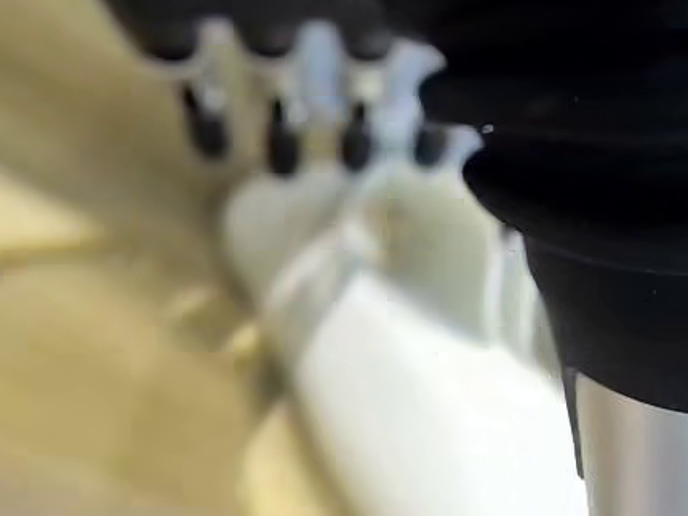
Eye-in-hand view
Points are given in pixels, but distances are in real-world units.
Operator: Quick check: how far is point column 576, row 439 from point column 578, row 417?
Robot: Looks like 0.007 meters.
Operator: Farther one, point column 552, row 310 or point column 554, row 106?
Robot: Point column 552, row 310 is the more distant one.
Operator: What depth does the camera see point column 322, row 90 at?
Robot: Estimated at 0.173 meters.
Operator: What's the straight distance from point column 554, row 106 over to point column 552, row 310?
Robot: About 0.042 meters.
Operator: How far apart are point column 588, row 481 and point column 322, row 90 in real space, point to point?
Robot: ~0.138 meters
Operator: distance camera point column 576, row 439
Robot: Point column 576, row 439 sits about 0.105 meters away.
Operator: Point column 143, row 31 — depth?
Robot: Approximately 0.103 meters.
